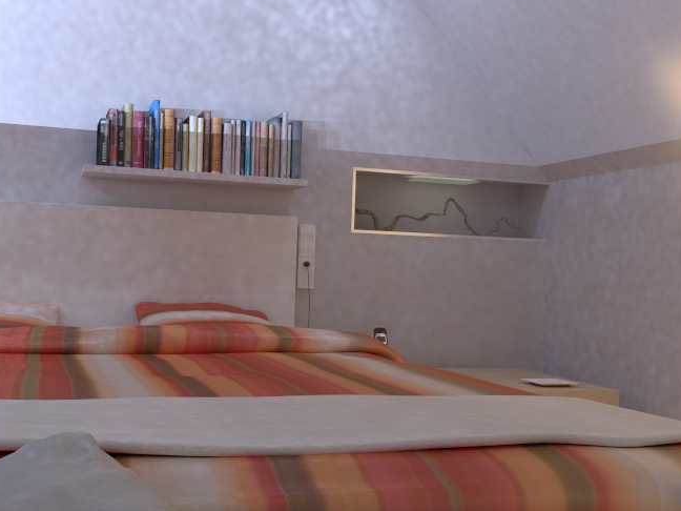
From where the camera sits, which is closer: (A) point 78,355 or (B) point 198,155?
(A) point 78,355

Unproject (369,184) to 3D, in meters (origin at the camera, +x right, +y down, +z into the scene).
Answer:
(0.14, -0.35, 4.64)

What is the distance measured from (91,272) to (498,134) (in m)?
2.02

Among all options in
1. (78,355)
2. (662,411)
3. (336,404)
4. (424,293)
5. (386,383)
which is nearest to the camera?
(336,404)

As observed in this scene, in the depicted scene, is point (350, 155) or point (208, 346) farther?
point (350, 155)

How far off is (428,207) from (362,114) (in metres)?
0.68

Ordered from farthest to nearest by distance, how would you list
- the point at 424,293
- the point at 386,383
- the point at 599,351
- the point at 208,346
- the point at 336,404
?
1. the point at 424,293
2. the point at 599,351
3. the point at 208,346
4. the point at 386,383
5. the point at 336,404

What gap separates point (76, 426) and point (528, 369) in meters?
3.50

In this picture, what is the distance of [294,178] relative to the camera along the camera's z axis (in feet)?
13.1

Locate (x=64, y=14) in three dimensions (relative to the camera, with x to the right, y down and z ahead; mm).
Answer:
(-1132, -988, 3905)

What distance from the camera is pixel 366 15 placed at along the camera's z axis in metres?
4.32

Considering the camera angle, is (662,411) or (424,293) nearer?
(662,411)

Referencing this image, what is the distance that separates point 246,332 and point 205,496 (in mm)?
1893

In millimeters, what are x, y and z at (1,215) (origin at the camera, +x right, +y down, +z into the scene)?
(-1338, -158, 3721)

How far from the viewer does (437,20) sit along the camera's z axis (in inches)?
172

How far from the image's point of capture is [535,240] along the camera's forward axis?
459 centimetres

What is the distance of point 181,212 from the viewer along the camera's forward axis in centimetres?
394

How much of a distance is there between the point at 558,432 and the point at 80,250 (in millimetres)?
2774

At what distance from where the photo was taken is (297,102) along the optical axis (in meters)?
4.21

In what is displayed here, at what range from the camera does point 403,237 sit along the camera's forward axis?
436 cm

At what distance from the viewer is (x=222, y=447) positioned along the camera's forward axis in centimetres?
126

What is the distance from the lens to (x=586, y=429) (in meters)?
1.51

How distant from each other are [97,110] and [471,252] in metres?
1.83
